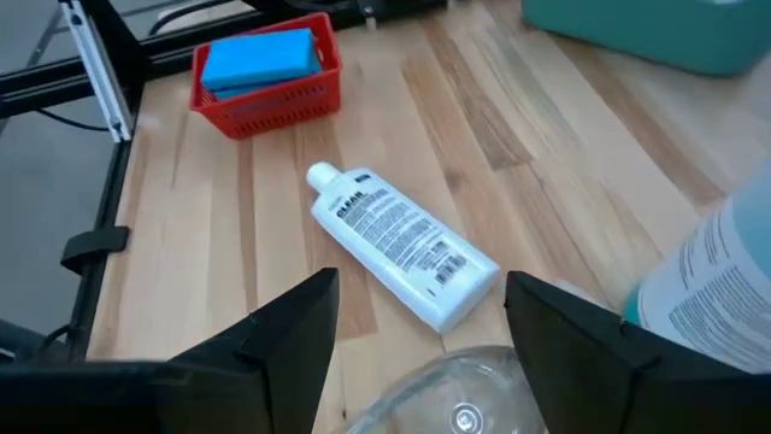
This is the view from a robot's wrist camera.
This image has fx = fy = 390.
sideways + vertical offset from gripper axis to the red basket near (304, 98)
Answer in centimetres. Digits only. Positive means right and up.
[-9.4, 3.1]
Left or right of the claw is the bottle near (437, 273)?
right
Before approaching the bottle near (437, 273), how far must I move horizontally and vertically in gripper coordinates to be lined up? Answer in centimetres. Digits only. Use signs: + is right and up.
[2.5, -7.3]
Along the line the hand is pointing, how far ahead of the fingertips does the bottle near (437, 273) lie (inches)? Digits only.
5.6
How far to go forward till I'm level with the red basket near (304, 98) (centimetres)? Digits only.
31.9
